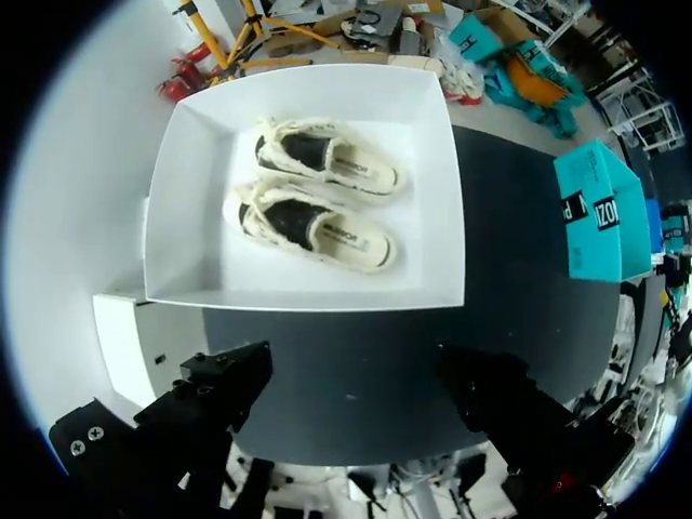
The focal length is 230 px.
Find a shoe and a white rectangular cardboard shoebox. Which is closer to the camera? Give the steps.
Shoe: pixel (279, 213), depth ~ 27.4 cm
White rectangular cardboard shoebox: pixel (200, 260), depth ~ 32.6 cm
Comparison: 27.4 < 32.6
Closer: shoe
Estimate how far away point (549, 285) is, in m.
0.35
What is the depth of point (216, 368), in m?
0.07
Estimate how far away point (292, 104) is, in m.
0.28
